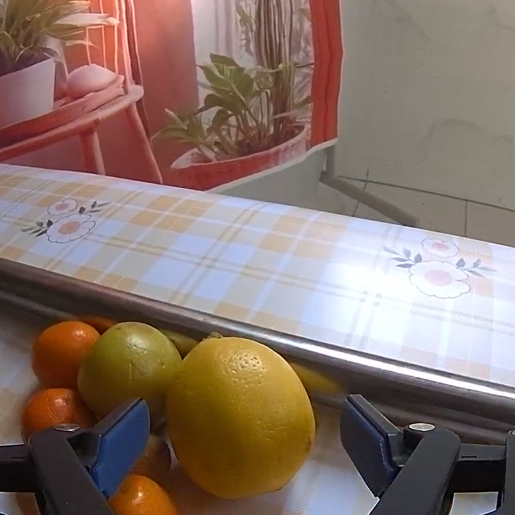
From this photo, how wide is the big lemon at pixel (240,409)?
54 mm
How far into the scene is the big lemon at pixel (240,409), counting from the camera?
156 mm
How far would I have to move to get from the big lemon at pixel (240,409) to the metal pole at pixel (479,409) in a straight line?
100 mm
